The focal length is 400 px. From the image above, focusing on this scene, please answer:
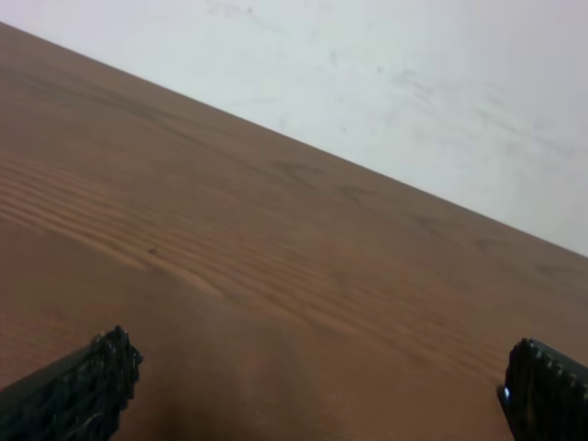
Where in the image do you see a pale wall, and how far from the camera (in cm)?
[478,86], 52.9 cm

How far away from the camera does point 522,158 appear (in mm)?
568

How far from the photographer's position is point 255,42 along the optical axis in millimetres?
545

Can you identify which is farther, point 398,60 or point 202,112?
point 202,112

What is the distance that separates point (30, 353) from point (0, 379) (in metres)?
0.018

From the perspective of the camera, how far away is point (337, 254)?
1.342 ft

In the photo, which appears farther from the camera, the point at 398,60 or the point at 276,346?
the point at 398,60

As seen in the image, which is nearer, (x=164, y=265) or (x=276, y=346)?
(x=276, y=346)

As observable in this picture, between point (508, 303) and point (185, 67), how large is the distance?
1.729 ft

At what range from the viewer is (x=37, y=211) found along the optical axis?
321 millimetres

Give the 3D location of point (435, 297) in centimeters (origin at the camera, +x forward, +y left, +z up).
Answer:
(40.8, -14.9, -8.0)

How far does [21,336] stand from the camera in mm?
241

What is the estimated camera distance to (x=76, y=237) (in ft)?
1.030

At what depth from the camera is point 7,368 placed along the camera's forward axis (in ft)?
0.741

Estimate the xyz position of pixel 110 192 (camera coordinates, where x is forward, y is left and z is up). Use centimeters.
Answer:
(36.7, 16.3, 2.5)

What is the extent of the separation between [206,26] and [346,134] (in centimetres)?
24.1

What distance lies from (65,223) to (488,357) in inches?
15.07

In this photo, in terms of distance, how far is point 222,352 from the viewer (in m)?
0.276
